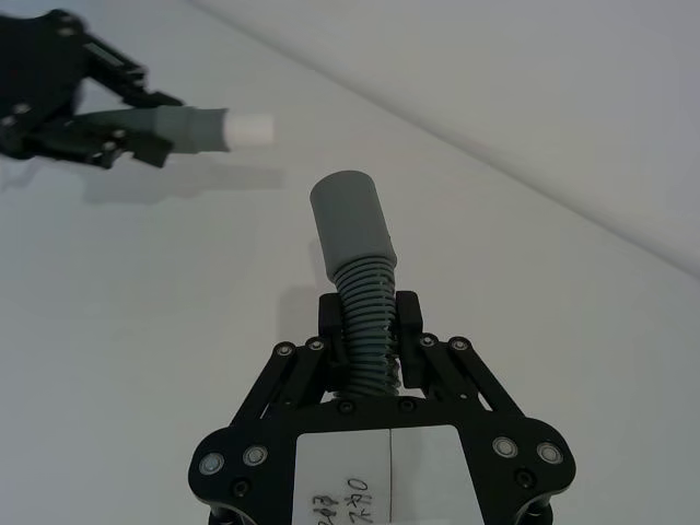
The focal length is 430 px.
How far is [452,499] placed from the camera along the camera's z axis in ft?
0.315

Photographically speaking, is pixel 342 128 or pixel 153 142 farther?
pixel 342 128

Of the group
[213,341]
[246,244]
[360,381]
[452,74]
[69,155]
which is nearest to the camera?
[360,381]

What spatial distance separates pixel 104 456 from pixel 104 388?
3.4 cm

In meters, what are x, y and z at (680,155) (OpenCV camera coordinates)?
(0.227, -0.074, 0.294)

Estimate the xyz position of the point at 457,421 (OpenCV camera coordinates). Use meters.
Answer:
(0.028, 0.042, 0.114)

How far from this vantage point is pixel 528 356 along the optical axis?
251 millimetres

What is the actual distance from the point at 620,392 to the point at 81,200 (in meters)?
0.363

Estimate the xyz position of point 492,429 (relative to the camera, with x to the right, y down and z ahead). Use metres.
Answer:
(0.036, 0.043, 0.111)

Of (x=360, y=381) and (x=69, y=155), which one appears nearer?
(x=360, y=381)

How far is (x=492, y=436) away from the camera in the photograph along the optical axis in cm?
10.9

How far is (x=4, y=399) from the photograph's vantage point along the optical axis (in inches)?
8.48

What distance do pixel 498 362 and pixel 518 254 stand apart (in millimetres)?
85

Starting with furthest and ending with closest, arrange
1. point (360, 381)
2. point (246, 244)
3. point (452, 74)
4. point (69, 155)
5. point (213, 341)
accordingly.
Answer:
point (452, 74) → point (246, 244) → point (213, 341) → point (69, 155) → point (360, 381)

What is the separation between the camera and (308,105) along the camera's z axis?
0.374 m

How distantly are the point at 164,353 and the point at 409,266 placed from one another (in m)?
0.156

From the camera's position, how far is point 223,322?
0.248m

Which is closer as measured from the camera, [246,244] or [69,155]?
[69,155]

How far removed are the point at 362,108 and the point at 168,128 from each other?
0.196 m

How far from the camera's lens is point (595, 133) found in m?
0.313

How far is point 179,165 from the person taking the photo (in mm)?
318

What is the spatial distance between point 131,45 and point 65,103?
0.247m

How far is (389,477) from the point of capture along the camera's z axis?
3.98 inches
